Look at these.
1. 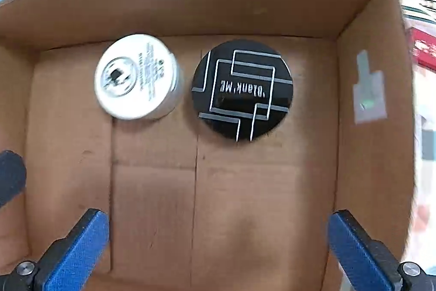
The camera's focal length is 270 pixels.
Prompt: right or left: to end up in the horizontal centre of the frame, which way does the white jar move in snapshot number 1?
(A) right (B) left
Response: A

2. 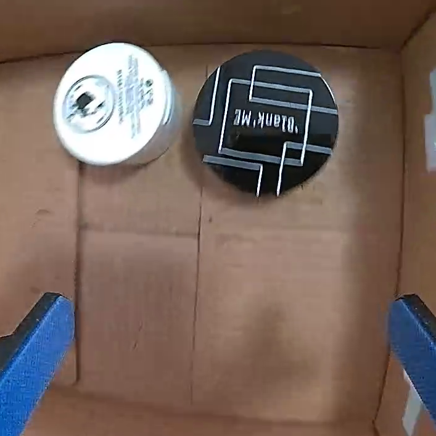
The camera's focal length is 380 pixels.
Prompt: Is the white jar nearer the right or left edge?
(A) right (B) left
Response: B

